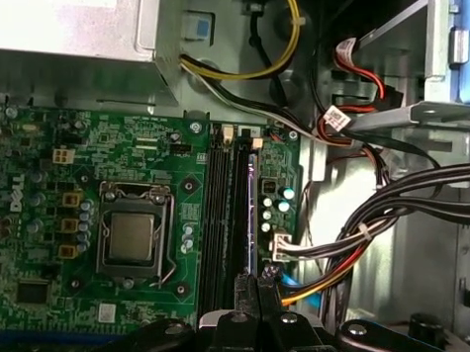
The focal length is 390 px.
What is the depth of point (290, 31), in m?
0.31
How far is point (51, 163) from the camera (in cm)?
28.1
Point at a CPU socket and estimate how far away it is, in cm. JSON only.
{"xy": [136, 211], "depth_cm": 28.0}
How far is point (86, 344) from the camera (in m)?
0.27
